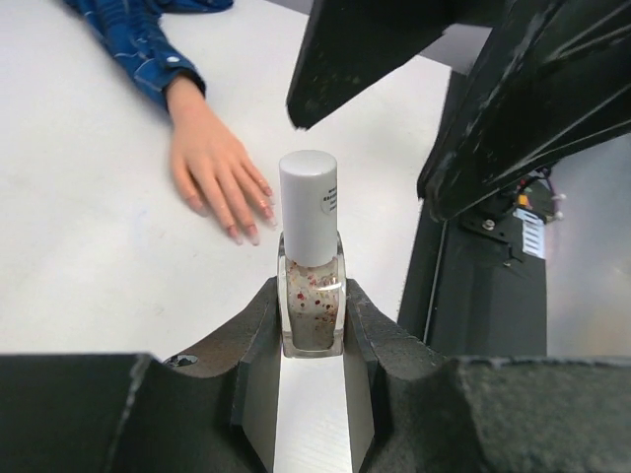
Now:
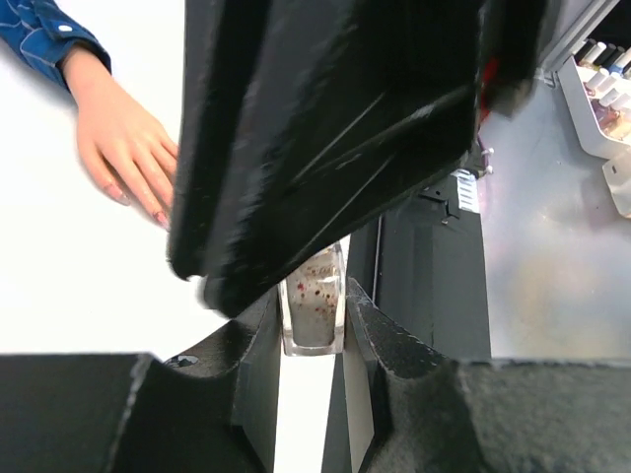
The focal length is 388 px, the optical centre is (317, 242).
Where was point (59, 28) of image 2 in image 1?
[169, 58]
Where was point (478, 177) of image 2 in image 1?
[546, 223]
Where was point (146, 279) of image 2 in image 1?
[214, 286]
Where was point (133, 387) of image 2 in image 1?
on the gripper
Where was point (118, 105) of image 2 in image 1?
[208, 128]
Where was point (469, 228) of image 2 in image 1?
[533, 272]
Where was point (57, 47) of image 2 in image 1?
[165, 75]
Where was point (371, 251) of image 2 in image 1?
[428, 285]
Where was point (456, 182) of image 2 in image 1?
[522, 225]
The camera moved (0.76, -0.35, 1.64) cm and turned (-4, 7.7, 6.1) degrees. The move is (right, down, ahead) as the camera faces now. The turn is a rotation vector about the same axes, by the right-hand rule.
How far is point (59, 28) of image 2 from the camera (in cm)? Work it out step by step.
Same point in image 1: (169, 58)
Lens distortion: small
Corrected for the turn = (169, 58) rotated by (4, -7.7, -6.1) degrees = (76, 31)
Parallax in x = 76 - 59 = 17 px
Pixels from centre = 76 - 317 = -241 px
Depth = (focal length × move right - pixels from centre × move ahead) / parallax = (388 × 0.76 - (-241) × 1.64) / 17 = (294.88 - (-395.24)) / 17 = 690.12 / 17 = 40.6 cm
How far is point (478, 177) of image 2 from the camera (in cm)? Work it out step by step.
Same point in image 1: (546, 223)
Lens distortion: small
Corrected for the turn = (546, 223) rotated by (4, -7.7, -6.1) degrees = (478, 178)
Parallax in y = 178 - 177 = 1 px, too small to triangulate
Depth by eye ≈ 53.5 cm
